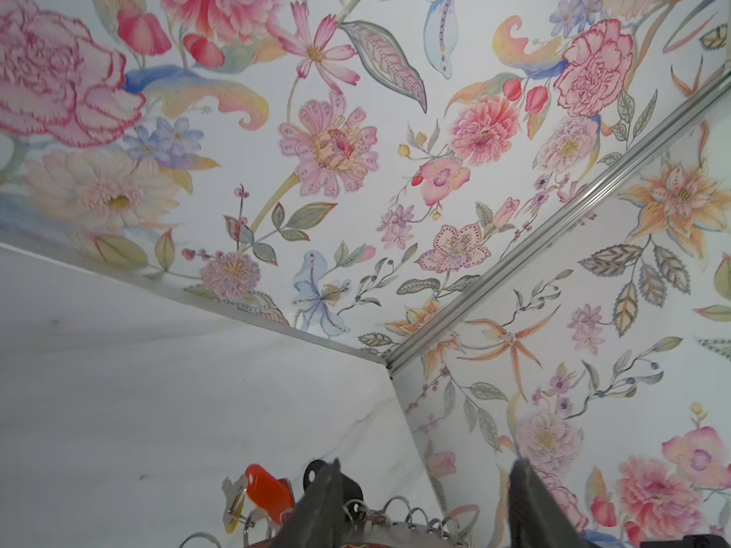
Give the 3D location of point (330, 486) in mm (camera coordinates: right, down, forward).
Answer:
(-7, 44, 86)

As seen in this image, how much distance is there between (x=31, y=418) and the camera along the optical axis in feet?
1.24

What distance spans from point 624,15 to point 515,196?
32.3cm

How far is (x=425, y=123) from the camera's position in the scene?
0.57m

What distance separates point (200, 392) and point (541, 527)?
1.675 feet

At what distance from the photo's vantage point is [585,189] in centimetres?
76.9

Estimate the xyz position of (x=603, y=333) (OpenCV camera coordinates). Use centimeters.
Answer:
(47.4, 11.1, 67.8)

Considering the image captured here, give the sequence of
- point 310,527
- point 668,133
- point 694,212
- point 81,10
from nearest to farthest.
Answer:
point 310,527 → point 81,10 → point 694,212 → point 668,133

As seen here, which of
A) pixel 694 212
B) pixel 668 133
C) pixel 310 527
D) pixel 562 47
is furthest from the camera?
pixel 668 133

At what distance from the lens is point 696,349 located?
57.0 centimetres

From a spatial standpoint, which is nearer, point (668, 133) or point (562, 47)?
point (562, 47)

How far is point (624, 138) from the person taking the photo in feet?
2.31

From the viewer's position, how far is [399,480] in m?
0.67

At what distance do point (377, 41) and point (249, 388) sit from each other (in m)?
0.47

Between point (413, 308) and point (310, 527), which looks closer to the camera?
point (310, 527)

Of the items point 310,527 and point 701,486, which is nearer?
point 310,527

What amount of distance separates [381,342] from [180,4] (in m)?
0.70

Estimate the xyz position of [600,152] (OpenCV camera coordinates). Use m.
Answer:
(0.494, -0.239, 0.714)

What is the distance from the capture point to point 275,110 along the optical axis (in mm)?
507

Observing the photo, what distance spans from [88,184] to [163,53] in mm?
174

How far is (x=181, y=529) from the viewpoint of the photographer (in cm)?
39.8

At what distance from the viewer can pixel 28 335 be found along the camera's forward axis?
1.383 ft

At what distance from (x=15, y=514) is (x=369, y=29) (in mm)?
542
